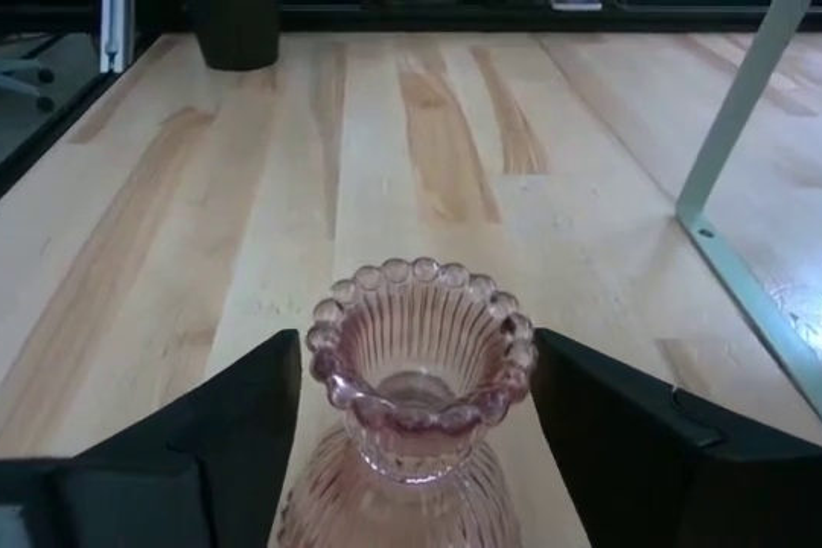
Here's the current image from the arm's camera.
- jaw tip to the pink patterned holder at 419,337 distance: 1.1cm
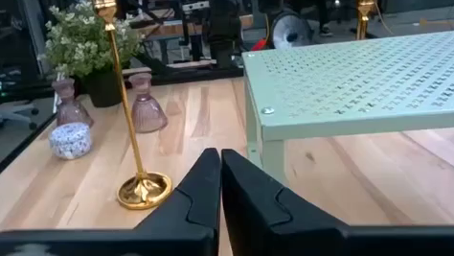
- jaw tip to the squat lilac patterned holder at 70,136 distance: 40.7cm
